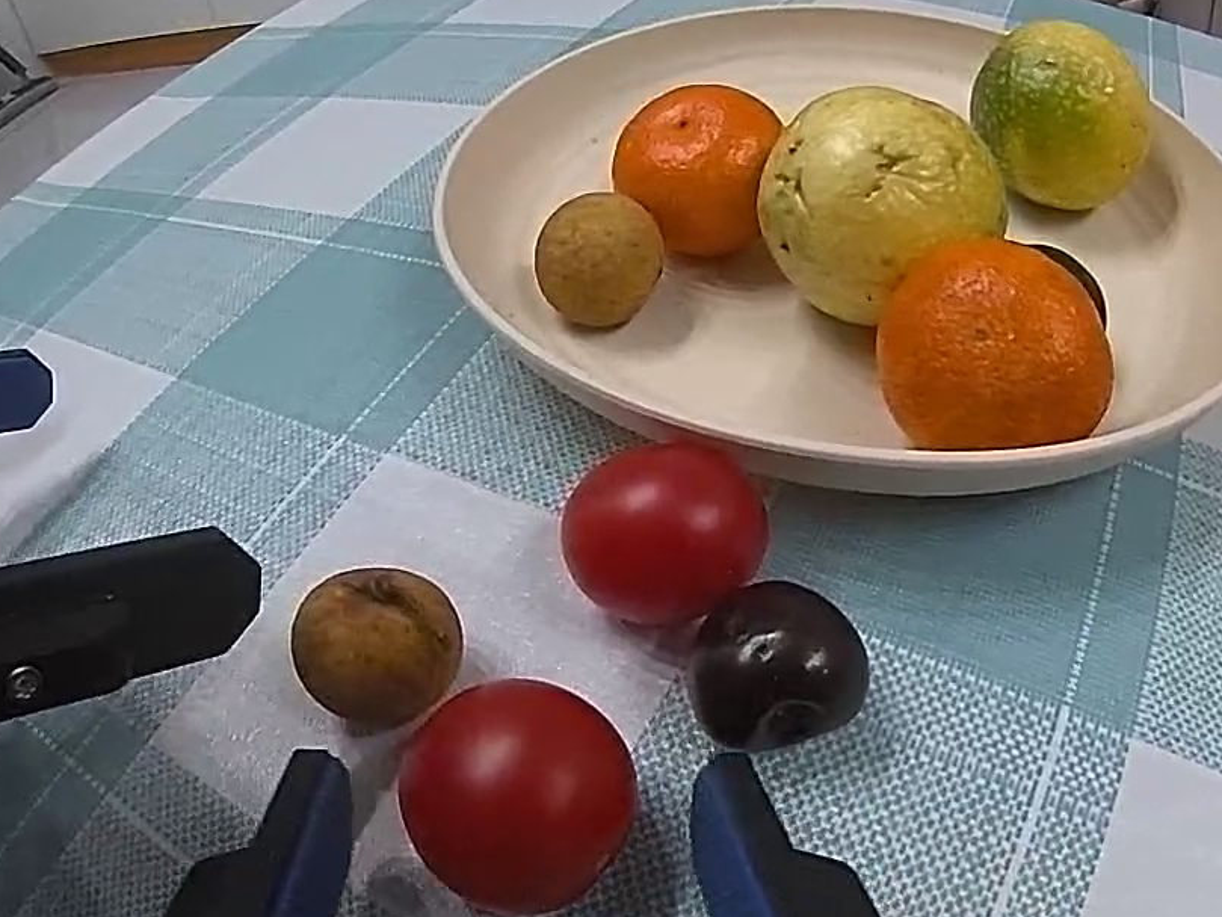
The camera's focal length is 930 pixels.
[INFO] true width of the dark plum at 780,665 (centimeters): 2.5
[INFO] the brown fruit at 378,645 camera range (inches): 5.4
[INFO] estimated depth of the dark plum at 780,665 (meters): 0.121
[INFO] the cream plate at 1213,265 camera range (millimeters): 161
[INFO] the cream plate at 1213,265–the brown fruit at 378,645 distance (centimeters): 19.9
